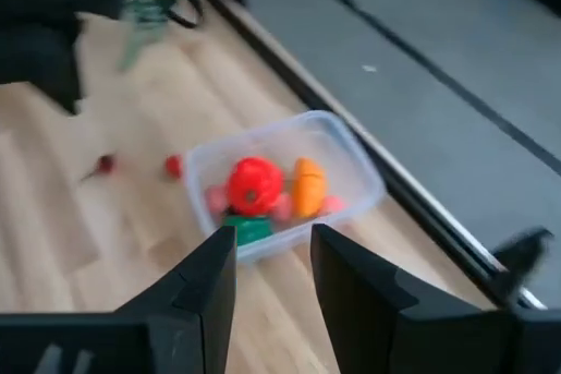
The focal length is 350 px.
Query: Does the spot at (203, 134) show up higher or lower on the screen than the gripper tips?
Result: higher
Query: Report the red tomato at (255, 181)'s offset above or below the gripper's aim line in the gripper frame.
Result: down: 7.1 cm
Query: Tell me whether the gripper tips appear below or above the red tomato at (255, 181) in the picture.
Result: below
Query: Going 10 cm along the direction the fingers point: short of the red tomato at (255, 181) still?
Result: yes
